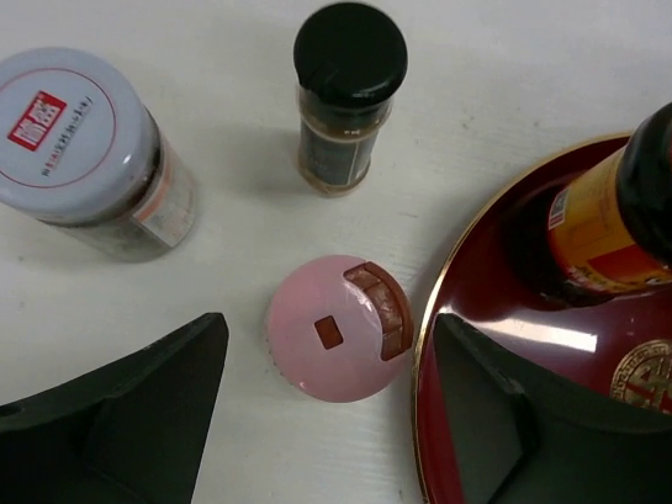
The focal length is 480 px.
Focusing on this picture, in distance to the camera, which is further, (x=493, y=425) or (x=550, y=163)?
(x=550, y=163)

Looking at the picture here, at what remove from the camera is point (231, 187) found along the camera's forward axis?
266 millimetres

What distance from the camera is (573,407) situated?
75mm

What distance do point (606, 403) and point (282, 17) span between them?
27.8 cm

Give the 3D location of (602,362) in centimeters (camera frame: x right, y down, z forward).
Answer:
(14.7, 6.1, 25.8)

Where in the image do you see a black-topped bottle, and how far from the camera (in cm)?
(349, 93), 16.9 cm

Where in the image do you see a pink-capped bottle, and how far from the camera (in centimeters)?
[334,329], 14.9 centimeters

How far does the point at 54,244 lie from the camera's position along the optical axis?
0.253 metres

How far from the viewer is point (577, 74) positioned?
297 millimetres

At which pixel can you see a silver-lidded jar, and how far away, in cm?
[63, 142], 16.7 cm

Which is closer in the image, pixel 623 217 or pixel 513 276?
pixel 623 217

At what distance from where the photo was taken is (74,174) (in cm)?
16.5

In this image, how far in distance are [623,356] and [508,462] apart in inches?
8.74

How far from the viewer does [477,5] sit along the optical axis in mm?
301

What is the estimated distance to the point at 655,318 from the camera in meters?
0.265

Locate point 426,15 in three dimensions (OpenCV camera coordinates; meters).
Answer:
(0.055, -0.144, 0.297)

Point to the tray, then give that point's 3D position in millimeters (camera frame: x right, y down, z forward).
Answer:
(497,258), at (89, 4, 264)

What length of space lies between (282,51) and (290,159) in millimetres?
67

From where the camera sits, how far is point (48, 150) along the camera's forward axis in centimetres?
16.6

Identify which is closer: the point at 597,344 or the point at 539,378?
the point at 539,378

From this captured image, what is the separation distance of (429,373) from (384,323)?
0.110m
